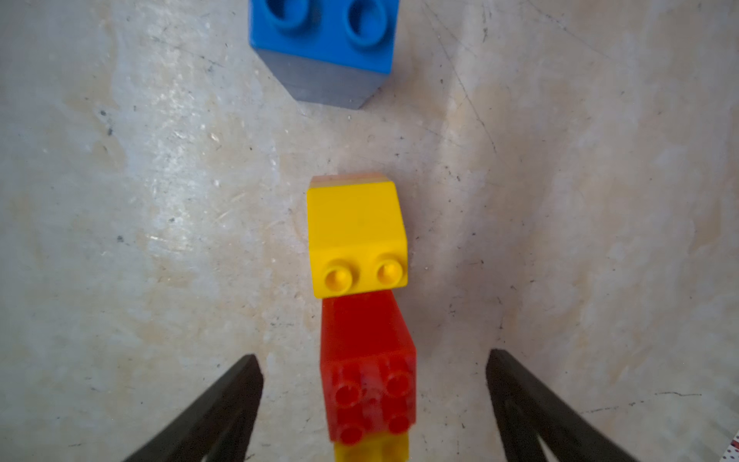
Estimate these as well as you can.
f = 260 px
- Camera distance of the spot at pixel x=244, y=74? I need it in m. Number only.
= 0.125
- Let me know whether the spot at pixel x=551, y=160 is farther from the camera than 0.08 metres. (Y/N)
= Y
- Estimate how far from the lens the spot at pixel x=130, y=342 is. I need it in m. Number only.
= 0.151
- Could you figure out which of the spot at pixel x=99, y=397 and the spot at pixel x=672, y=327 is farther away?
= spot at pixel x=672, y=327
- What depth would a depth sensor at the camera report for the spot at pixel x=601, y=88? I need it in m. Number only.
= 0.158
